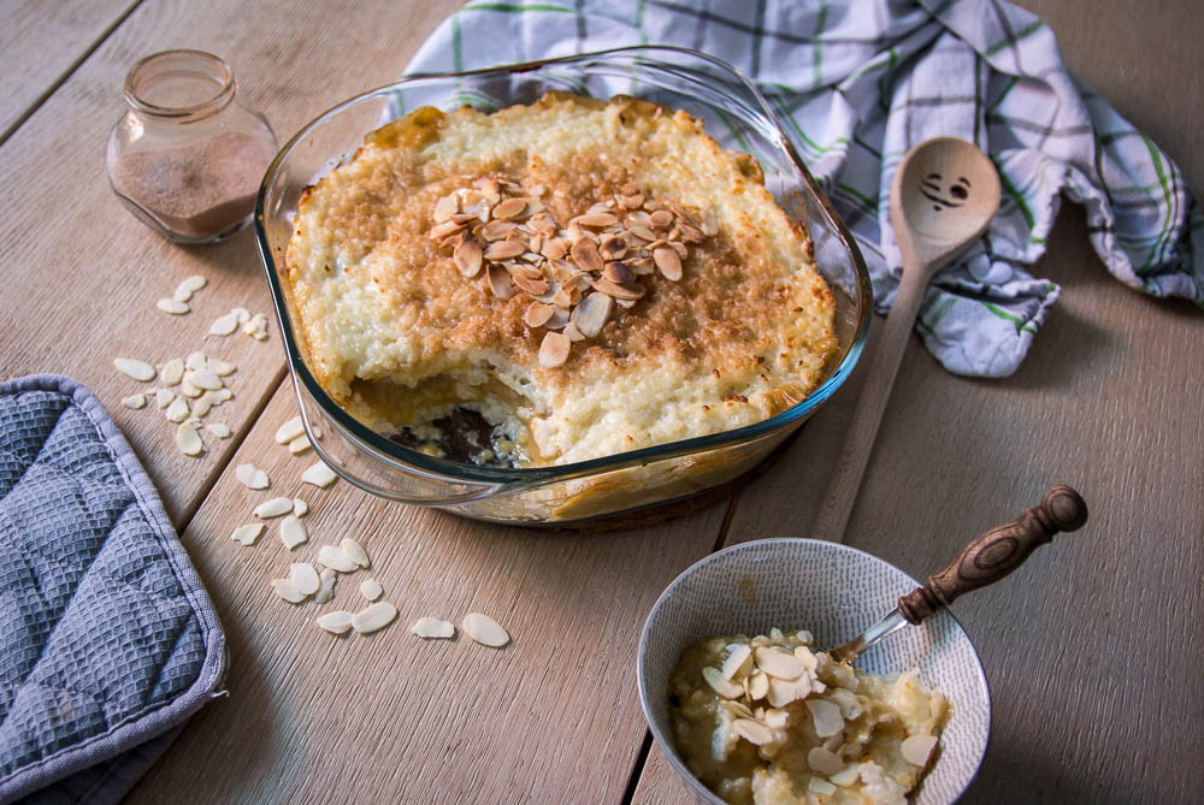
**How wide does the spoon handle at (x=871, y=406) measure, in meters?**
0.011 meters

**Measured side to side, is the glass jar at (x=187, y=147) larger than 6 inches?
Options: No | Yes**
No

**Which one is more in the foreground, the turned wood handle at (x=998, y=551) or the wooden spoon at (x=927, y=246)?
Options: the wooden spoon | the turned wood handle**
the turned wood handle

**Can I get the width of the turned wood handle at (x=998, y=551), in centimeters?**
1.5 centimeters

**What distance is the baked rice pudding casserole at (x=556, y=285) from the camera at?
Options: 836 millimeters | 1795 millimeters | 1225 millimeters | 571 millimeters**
571 millimeters

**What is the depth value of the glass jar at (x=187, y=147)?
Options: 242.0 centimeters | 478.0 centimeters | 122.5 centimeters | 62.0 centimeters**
62.0 centimeters

